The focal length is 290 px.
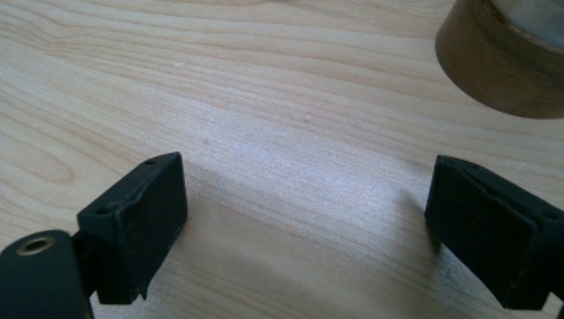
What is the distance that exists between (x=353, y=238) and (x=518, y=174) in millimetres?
69

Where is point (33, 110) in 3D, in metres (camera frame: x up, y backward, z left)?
(0.020, -0.121, 0.104)

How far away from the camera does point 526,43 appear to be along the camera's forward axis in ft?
0.32

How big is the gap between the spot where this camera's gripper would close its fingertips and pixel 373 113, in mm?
39

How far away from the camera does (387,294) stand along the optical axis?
0.295 ft

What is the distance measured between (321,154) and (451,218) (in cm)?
4.9

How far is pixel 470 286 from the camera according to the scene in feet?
0.30

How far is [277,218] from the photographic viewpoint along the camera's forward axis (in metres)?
0.10

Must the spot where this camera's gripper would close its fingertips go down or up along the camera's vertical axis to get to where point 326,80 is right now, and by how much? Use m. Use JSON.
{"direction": "up", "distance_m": 0.041}

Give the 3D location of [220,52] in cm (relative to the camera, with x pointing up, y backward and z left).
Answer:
(5.0, -13.5, 2.9)

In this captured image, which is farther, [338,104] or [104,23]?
[104,23]

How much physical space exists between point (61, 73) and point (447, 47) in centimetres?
17.3

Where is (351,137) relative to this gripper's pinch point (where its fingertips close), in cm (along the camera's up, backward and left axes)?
(1.5, -0.2, -1.9)

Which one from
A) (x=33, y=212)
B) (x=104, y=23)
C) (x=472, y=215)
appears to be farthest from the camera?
(x=104, y=23)

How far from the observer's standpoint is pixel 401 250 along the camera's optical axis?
0.314ft

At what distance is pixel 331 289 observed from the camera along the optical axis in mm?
91

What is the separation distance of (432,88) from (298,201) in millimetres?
79

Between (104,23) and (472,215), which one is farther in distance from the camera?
(104,23)

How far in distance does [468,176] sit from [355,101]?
0.06 meters

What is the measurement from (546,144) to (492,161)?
0.080 ft

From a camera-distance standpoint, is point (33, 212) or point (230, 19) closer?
point (33, 212)

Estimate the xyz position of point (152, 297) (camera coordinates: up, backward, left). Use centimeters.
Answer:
(-4.3, -9.0, 4.0)

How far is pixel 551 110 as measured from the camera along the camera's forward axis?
113mm

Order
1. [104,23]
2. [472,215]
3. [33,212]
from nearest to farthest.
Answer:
1. [472,215]
2. [33,212]
3. [104,23]

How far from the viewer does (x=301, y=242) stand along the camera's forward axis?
0.318 feet

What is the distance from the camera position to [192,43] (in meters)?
0.14

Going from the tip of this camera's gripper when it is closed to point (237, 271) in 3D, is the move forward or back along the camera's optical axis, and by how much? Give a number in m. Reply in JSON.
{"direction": "back", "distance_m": 0.019}
